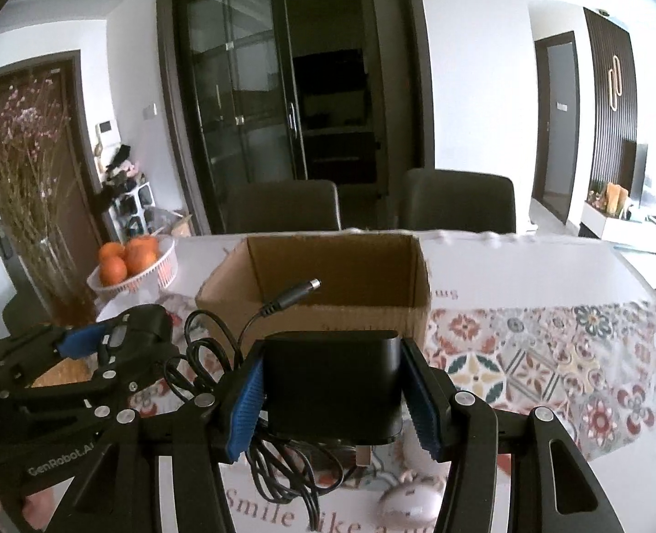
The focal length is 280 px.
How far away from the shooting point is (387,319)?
0.23 metres

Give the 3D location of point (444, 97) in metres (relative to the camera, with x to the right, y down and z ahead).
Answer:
(0.568, -0.832, 1.125)

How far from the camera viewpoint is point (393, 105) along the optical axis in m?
1.40

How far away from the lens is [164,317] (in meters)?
0.14

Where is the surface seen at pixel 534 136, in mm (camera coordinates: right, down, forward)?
(1102, -709, 1095)

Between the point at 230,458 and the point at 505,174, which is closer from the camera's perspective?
the point at 230,458

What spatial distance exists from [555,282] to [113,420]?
65.4cm

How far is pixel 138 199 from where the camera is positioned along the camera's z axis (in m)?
1.59

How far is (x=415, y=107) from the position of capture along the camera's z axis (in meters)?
1.35

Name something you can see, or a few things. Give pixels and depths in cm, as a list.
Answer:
- white table (534, 259): 51.6 cm
- black power adapter (333, 383): 10.2 cm

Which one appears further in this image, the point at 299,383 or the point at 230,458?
the point at 299,383

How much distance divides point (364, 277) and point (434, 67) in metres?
1.28

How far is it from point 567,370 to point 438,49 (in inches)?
55.65

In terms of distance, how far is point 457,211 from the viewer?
78.8 cm

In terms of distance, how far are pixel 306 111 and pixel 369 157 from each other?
48.0 centimetres

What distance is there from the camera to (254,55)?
1.26m

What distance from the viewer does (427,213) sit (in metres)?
0.82
